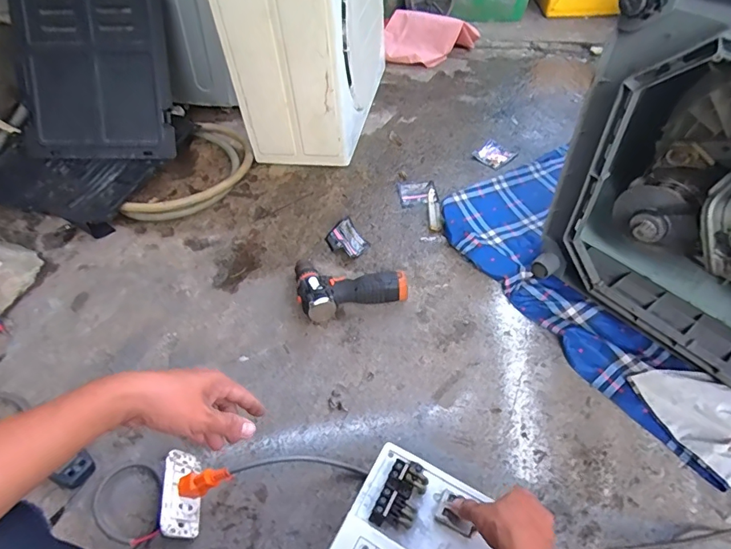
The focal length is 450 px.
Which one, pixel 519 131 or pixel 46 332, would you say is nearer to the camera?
pixel 46 332

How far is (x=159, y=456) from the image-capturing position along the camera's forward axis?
700 millimetres

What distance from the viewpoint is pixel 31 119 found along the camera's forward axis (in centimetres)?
127.9

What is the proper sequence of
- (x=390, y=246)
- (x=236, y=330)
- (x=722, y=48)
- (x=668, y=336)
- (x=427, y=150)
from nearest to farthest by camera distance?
(x=722, y=48) < (x=668, y=336) < (x=236, y=330) < (x=390, y=246) < (x=427, y=150)

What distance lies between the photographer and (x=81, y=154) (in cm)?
113.1

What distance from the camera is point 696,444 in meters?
0.660

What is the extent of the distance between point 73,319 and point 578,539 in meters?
0.940

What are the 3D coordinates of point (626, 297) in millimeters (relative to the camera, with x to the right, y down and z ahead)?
(451, 39, 774)

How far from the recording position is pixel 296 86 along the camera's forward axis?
3.331ft

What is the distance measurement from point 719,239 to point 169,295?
0.959 m

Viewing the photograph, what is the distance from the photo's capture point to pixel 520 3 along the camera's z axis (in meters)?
1.652

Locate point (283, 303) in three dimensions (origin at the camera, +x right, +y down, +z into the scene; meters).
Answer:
(-0.158, 0.057, 0.869)

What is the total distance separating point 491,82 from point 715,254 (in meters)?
0.960

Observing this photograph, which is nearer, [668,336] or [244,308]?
[668,336]

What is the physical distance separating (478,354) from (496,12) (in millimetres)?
1448

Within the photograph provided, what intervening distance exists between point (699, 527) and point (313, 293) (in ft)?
2.135

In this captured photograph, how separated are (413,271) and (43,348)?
2.371ft

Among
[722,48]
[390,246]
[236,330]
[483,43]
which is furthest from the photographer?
[483,43]

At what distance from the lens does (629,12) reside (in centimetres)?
51.6

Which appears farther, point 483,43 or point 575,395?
point 483,43

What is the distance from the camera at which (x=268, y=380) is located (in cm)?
77.5

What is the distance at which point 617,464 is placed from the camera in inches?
25.87

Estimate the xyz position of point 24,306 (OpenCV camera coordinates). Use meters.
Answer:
(-0.698, 0.065, 0.920)
